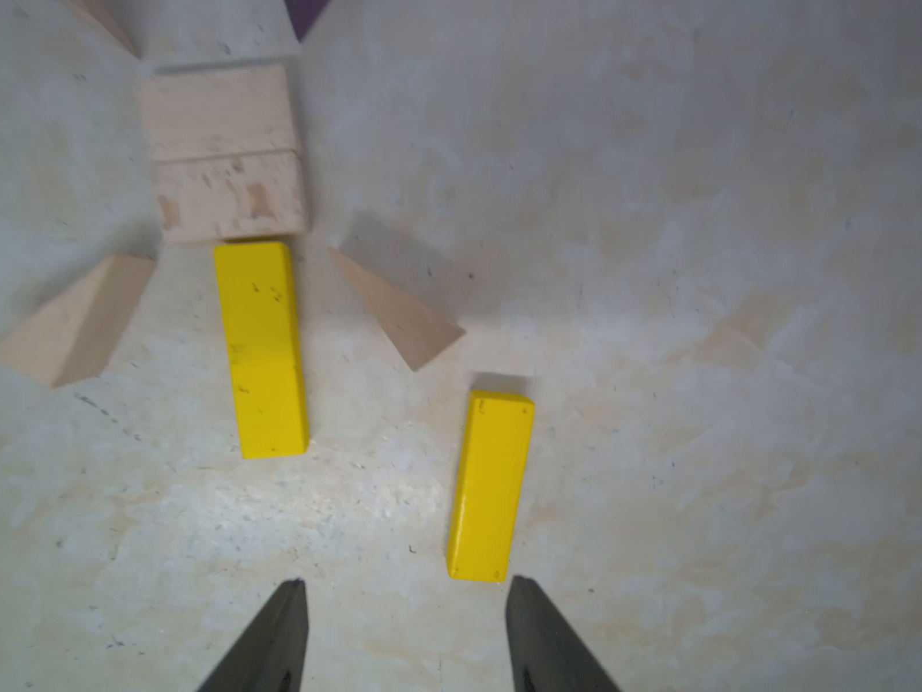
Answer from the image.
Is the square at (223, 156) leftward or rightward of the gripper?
left
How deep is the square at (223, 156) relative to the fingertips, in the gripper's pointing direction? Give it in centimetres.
11.1 centimeters
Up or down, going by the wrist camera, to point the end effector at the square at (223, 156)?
up
